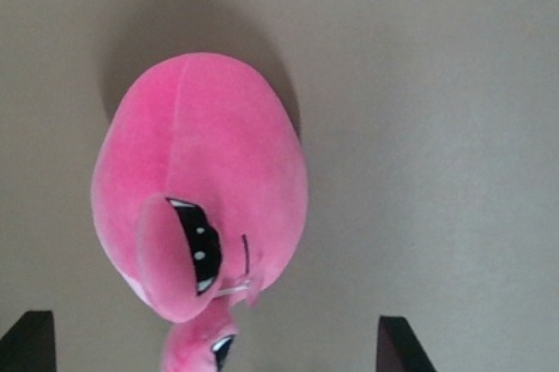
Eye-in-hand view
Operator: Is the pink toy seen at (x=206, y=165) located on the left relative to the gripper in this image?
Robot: Yep
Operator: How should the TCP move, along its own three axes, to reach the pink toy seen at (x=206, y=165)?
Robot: 0.6 inches left / 1.5 inches up / 5.6 inches forward
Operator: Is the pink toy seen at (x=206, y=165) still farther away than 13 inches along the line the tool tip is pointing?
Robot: Nope
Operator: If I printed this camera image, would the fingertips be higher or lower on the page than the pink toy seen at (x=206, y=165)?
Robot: Lower
